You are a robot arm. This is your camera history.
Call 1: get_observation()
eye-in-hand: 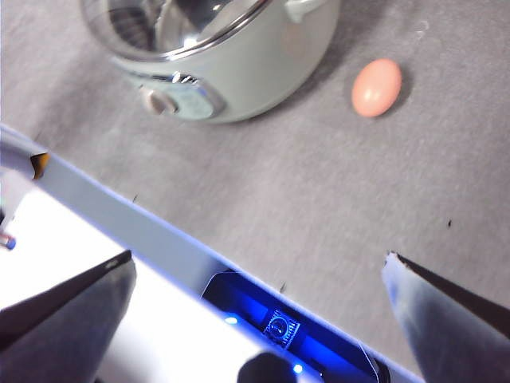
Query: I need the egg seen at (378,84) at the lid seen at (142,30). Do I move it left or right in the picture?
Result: left
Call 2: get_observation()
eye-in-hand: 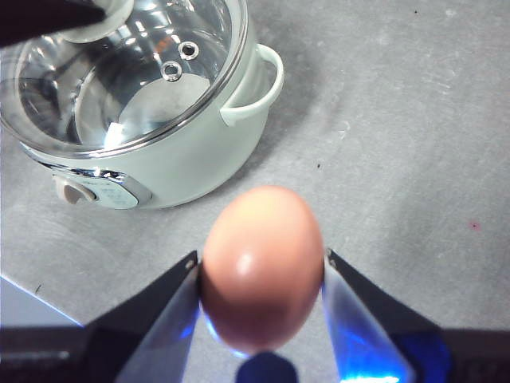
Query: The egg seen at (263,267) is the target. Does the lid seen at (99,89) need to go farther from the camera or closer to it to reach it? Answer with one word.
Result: closer
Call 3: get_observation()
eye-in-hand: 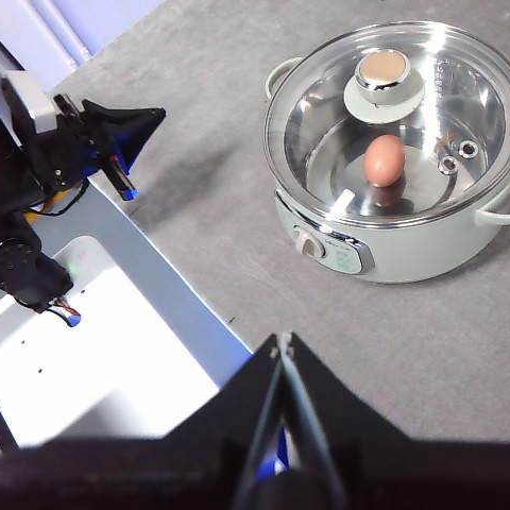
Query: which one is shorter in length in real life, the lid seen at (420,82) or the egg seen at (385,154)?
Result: the egg
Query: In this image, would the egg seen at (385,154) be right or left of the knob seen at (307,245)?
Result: right
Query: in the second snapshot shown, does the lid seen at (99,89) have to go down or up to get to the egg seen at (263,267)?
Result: down
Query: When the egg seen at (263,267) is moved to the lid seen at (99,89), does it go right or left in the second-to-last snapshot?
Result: left
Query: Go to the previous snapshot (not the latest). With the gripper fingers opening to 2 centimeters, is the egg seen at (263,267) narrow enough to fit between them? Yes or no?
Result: no
